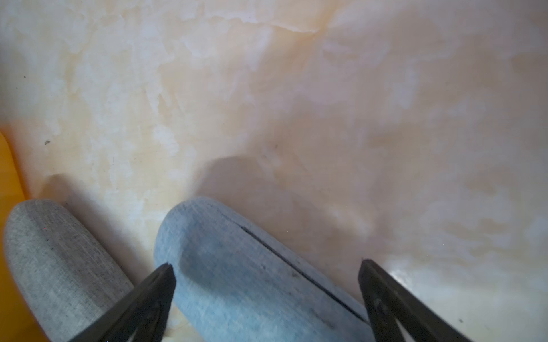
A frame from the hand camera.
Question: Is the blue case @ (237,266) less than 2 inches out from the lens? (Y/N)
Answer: N

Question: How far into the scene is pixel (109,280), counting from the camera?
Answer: Pixel (109,280) sits 5.7 inches from the camera.

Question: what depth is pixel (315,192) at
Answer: The range from the camera to pixel (315,192) is 4.6 inches.

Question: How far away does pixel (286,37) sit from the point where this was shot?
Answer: From where the picture was taken, pixel (286,37) is about 4.6 inches away.

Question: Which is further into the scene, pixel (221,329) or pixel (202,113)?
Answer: Comparing how far pixel (221,329) and pixel (202,113) are from the camera, the farther is pixel (202,113).

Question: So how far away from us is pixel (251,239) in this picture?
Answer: Pixel (251,239) appears at a camera distance of 4.2 inches.

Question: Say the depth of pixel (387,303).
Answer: In this image, the depth of pixel (387,303) is roughly 2.9 inches.

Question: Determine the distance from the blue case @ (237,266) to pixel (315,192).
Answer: Straight-line distance, the blue case @ (237,266) to pixel (315,192): 2.3 inches.

